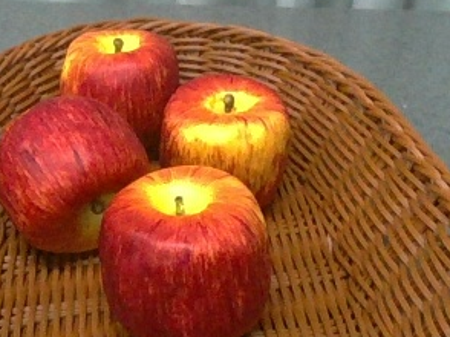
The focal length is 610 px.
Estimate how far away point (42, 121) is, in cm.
27.5
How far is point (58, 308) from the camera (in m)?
0.272
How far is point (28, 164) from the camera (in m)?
0.264
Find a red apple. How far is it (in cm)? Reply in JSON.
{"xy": [227, 121], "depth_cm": 28.8}
